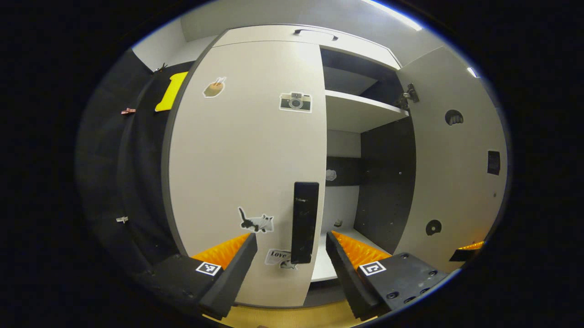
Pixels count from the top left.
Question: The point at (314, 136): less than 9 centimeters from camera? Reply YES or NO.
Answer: NO

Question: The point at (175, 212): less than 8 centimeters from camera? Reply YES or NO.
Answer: NO

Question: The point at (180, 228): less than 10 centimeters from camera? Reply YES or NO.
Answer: NO

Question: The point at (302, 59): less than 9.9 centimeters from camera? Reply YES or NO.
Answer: NO

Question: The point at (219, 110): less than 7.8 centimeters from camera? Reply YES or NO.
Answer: NO

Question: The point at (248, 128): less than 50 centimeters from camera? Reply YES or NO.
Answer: YES

